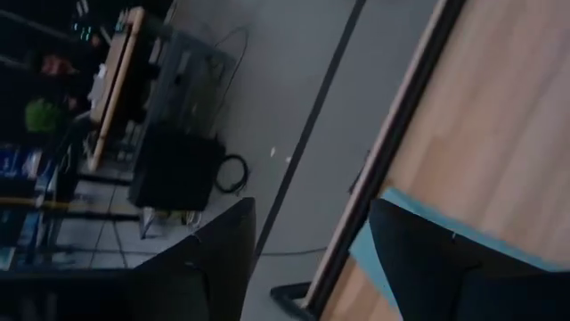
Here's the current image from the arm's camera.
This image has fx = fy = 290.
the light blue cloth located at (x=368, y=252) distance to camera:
0.42 meters
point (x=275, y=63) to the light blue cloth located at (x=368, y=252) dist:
2.01 meters
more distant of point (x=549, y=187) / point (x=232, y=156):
point (x=232, y=156)
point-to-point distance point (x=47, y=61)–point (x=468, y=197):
3.49 meters
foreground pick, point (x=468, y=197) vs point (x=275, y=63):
point (x=468, y=197)
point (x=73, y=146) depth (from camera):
2.37 meters
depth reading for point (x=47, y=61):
2.64 meters
